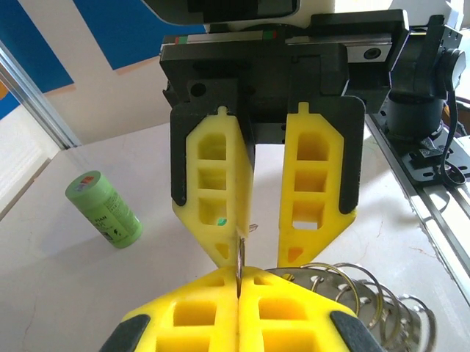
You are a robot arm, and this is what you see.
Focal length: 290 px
Planning a pinch grasp: is the green cylinder located at (x=90, y=192) narrower than the 2.2 centimetres finger gap?
1. No
2. Yes
1
What depth does the camera see the green cylinder located at (x=90, y=192) at?
1. 71 centimetres
2. 35 centimetres
3. 17 centimetres
4. 146 centimetres
2
What length does the green cylinder located at (x=90, y=192) have?
1. 7 centimetres
2. 5 centimetres
3. 11 centimetres
3
